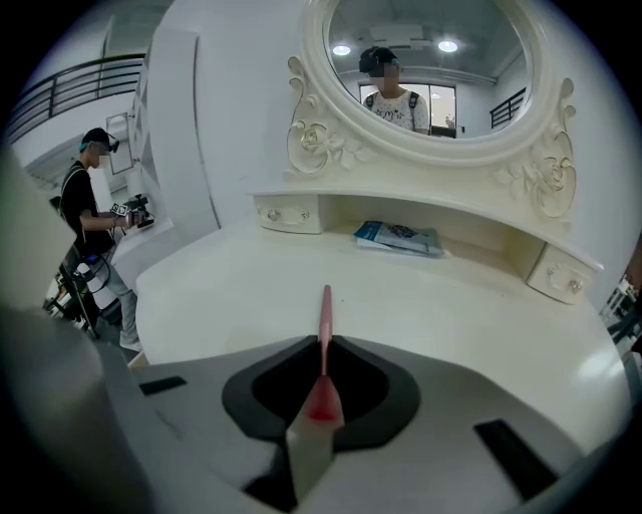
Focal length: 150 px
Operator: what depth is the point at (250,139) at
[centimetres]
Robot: Somewhere near 41.1 centimeters.
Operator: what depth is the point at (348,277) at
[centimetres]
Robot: Somewhere near 18.4 centimeters.
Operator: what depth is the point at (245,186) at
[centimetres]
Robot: Somewhere near 53.9 centimeters.
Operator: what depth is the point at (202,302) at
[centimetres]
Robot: Somewhere near 15.7 centimeters.
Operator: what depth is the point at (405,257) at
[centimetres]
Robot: Somewhere near 21.1 centimeters.
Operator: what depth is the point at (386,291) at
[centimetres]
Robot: Somewhere near 16.0 centimeters.
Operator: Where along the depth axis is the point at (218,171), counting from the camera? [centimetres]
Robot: I'd say 57.9 centimeters.
